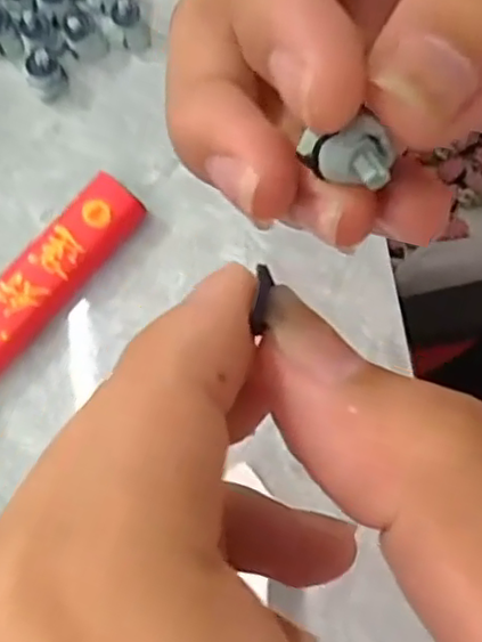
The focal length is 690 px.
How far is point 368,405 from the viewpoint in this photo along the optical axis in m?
0.079

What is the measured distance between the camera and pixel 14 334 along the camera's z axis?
18.7 centimetres

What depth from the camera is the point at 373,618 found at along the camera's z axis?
0.185m

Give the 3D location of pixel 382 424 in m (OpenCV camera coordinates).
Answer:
(0.015, 0.011, 0.078)

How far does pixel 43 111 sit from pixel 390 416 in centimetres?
17.1

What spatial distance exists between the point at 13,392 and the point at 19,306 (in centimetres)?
2.6

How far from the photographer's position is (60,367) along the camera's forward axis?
0.640 ft

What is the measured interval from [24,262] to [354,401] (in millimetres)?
136

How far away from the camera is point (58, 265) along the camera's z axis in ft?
0.626

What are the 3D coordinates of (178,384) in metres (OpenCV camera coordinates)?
(-0.006, 0.007, 0.070)

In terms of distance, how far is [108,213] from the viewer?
0.639 ft

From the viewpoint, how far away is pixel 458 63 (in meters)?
0.093

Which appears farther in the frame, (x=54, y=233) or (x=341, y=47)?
(x=54, y=233)

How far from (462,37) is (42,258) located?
13.0 cm

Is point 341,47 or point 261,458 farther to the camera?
point 261,458

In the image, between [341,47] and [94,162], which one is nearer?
[341,47]

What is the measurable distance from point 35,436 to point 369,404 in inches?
5.35

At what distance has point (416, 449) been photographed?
7.6 centimetres

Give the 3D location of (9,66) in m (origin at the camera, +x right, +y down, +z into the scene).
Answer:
(-0.073, -0.080, 0.214)

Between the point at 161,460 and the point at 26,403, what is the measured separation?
14.0 cm

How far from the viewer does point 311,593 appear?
187mm
